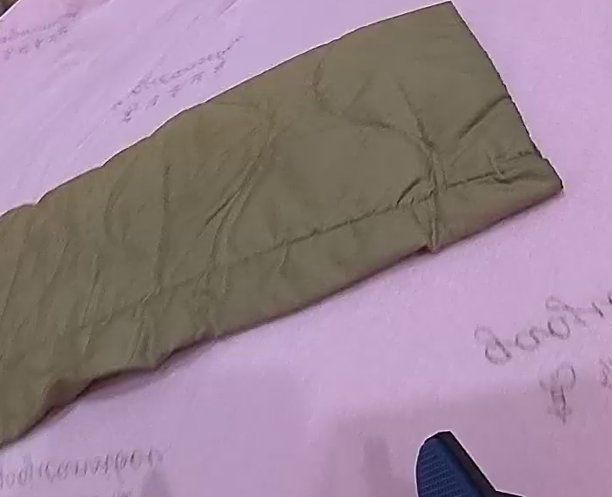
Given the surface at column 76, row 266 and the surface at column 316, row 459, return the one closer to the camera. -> The surface at column 316, row 459, I think.
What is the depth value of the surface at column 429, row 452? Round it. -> Around 4 in.
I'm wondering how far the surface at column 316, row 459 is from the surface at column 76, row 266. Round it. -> About 6 in apart.
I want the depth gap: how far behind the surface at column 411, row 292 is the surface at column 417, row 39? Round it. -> The surface at column 417, row 39 is 2 in farther back.
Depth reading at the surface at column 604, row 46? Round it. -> I'd say 8 in.
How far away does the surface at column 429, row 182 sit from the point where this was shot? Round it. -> I'd estimate 7 in.
